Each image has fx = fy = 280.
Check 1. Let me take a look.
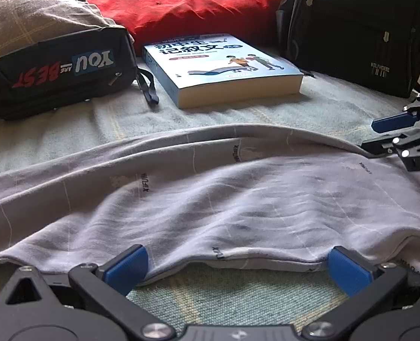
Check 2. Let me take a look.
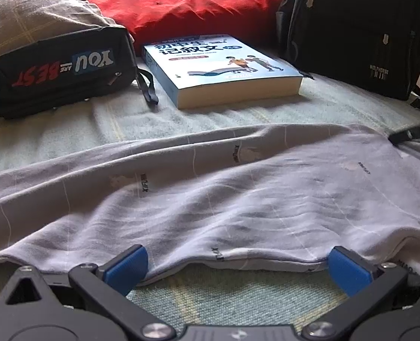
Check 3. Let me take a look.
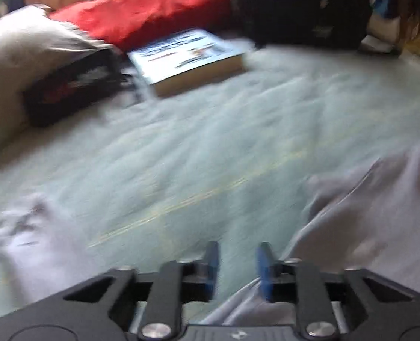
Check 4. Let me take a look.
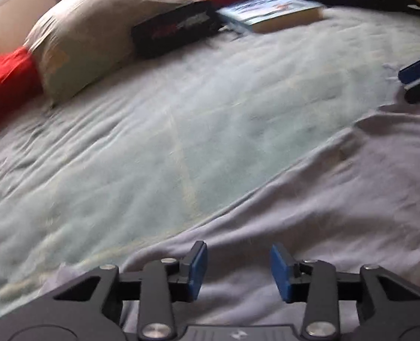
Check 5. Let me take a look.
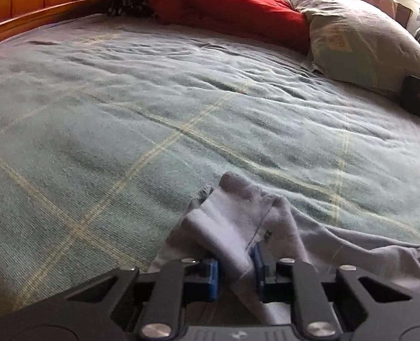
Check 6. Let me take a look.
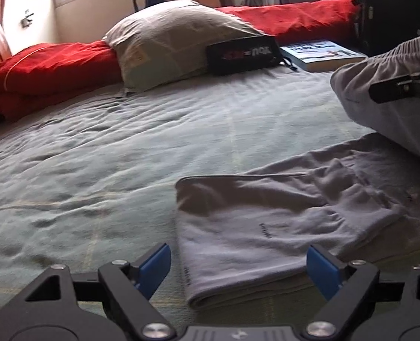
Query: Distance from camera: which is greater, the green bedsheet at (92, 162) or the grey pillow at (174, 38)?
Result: The grey pillow
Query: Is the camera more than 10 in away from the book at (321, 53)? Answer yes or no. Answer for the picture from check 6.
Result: Yes
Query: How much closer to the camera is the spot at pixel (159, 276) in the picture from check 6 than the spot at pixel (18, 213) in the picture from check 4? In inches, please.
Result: 6.7 in
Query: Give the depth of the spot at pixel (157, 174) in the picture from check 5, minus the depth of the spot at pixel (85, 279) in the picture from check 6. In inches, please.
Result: 5.0 in
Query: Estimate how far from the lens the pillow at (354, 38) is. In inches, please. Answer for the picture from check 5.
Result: 22.5 in
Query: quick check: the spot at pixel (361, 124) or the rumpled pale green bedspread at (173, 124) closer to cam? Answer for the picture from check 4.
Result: The spot at pixel (361, 124)
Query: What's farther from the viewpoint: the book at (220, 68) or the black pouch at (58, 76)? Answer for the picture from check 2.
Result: The book
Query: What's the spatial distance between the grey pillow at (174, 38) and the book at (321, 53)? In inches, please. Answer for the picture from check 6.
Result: 16.4 in
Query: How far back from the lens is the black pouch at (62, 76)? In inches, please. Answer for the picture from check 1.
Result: 12.4 in
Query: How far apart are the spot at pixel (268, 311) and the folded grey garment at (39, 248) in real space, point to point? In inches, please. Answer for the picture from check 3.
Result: 9.6 in
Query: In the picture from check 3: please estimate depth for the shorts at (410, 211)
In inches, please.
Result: 8.7 in
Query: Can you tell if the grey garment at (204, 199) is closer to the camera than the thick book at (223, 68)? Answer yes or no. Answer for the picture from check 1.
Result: Yes
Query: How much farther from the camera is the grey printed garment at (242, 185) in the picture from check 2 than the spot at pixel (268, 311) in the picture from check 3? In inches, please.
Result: 1.1 in
